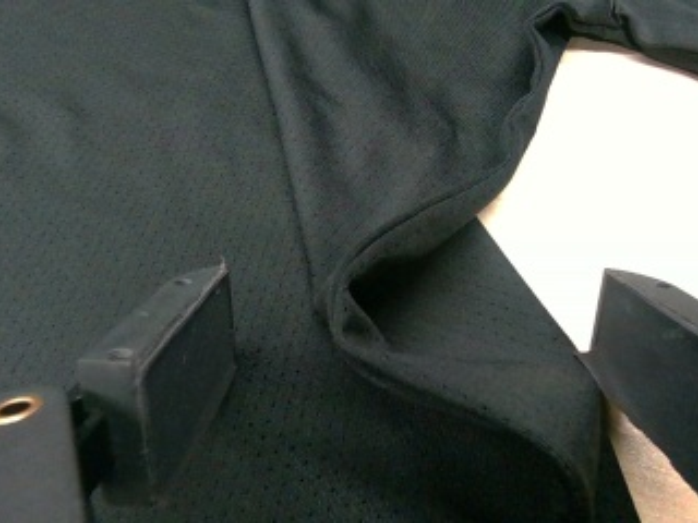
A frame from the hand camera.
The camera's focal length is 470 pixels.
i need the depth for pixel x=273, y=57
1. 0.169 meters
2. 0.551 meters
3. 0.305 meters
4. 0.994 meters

1

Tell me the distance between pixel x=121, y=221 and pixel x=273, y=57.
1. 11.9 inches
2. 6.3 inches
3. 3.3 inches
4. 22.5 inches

3

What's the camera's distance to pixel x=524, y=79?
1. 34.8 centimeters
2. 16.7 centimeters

2

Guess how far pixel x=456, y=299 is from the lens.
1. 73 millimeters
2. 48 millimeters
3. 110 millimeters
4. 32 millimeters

3

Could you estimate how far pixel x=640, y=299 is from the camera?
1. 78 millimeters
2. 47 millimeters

1

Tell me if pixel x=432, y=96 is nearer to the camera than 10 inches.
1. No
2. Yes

2

